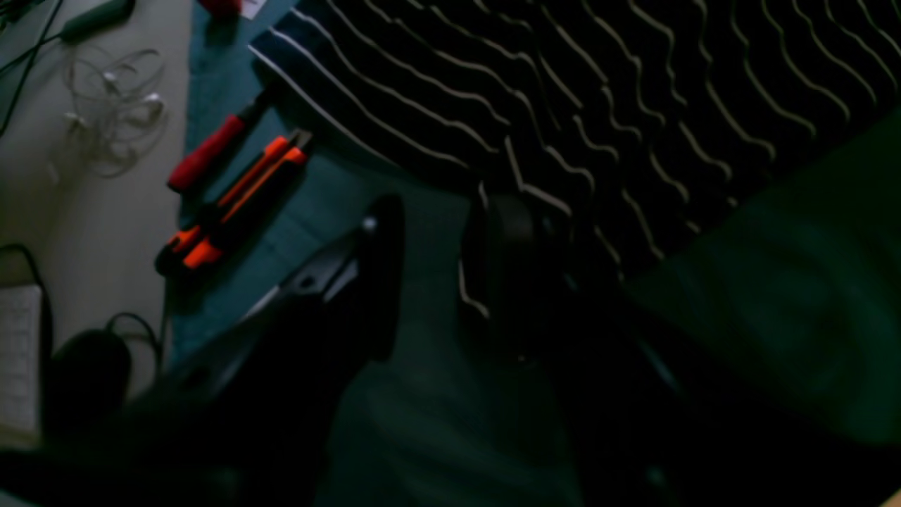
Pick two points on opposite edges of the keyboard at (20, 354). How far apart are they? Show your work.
Real size: about 12.2 cm
Endpoints: (20, 286), (20, 432)
Apparent size = 432 - 286 = 146 px
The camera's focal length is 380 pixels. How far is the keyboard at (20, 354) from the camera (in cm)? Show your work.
Depth = focal length * real size / apparent size = 380 * 12.2 / 146 = 31.8 cm
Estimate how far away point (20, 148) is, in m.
0.407
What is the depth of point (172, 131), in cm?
35.6
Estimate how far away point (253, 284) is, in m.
0.294
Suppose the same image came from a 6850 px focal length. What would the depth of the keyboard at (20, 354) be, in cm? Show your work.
Depth = focal length * real size / apparent size = 6850 * 12.2 / 146 = 572.4 cm
